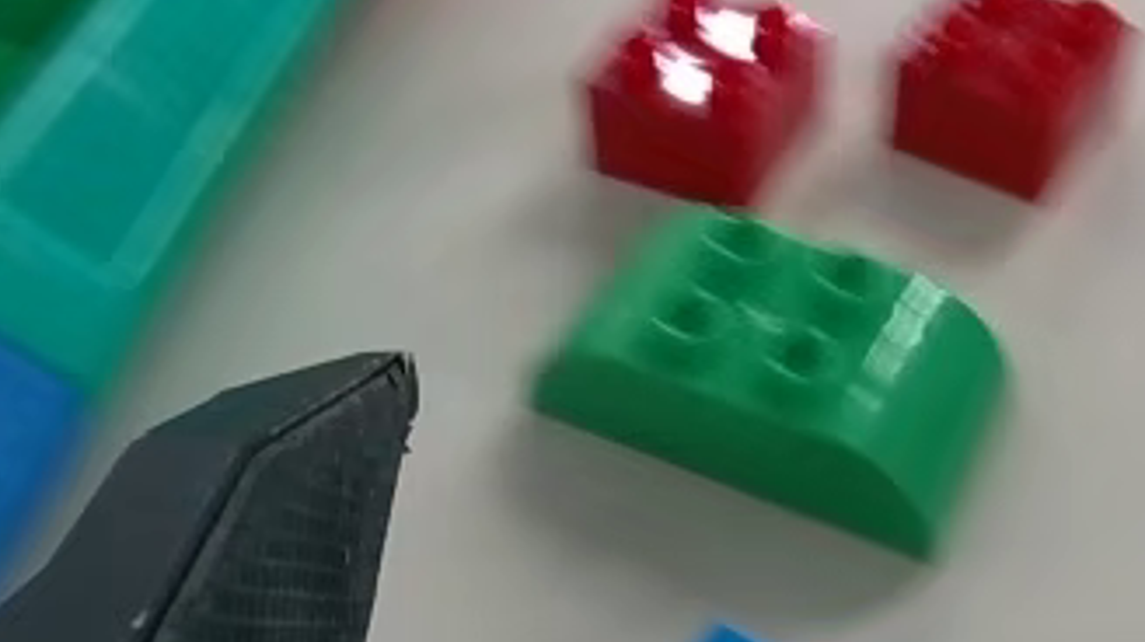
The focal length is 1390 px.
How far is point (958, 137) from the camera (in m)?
0.226
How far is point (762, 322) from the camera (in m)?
0.190
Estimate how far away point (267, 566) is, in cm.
7.4
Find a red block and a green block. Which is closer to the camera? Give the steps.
Red block: pixel (1010, 64), depth ≈ 21.8 cm
Green block: pixel (801, 371), depth ≈ 18.4 cm
Comparison: 18.4 < 21.8
Answer: green block
